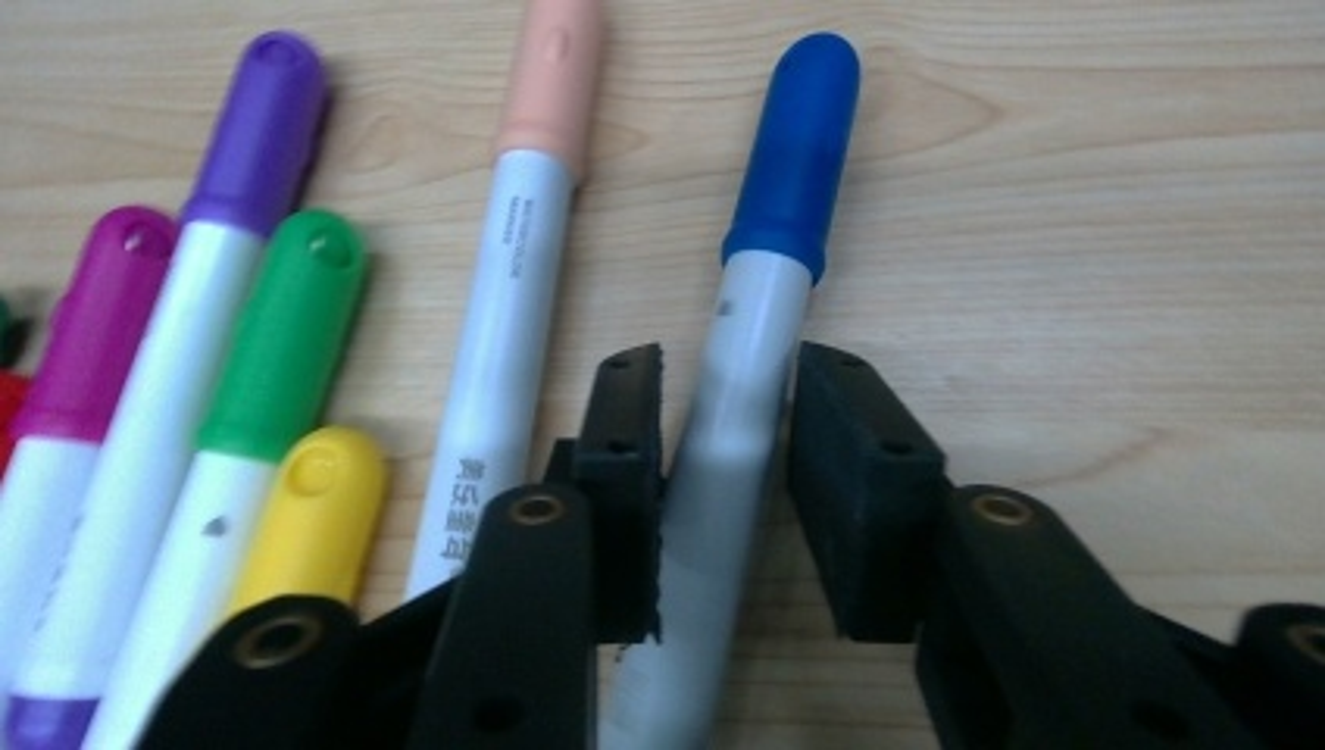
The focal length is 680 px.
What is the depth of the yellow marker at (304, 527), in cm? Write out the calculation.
Physical size ≈ 1.7 cm
Edges: (261, 513), (371, 549)
Apparent size = √((371 − 261)² + (549 − 513)²) = 116 px
Depth = focal length × physical size ÷ apparent size = 680 × 1.7 ÷ 116 = 10.0 cm
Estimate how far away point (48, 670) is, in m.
0.103
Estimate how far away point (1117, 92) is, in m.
0.124
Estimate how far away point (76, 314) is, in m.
0.121
